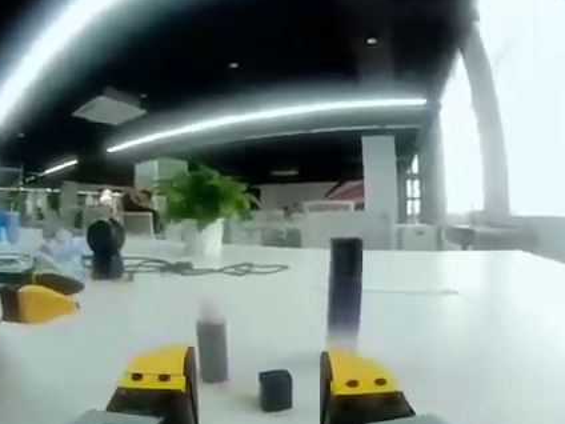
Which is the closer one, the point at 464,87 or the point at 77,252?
the point at 77,252

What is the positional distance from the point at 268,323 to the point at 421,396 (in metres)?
0.23

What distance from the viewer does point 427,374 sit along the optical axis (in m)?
0.20

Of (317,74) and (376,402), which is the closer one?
(376,402)

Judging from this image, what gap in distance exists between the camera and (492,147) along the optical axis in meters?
1.97

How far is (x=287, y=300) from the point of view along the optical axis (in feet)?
1.53

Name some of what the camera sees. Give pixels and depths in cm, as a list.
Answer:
- cosmetic bottle [212,348]: 21.4 cm
- taller dark bottle [345,286]: 25.0 cm
- small dark cap [276,390]: 17.6 cm

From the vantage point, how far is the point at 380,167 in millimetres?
4769

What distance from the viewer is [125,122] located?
394.1cm

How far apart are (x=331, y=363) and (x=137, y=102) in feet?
13.98

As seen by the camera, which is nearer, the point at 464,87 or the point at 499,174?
the point at 499,174

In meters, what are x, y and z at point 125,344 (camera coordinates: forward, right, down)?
(0.262, -0.178, 0.152)

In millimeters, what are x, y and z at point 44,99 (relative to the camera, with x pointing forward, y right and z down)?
(2751, -3396, -1662)

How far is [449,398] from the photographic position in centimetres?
15.4

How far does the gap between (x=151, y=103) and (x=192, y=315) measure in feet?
13.54

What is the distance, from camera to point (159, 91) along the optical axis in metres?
3.37

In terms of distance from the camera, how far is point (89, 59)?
2330 millimetres

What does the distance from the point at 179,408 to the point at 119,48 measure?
339.7cm
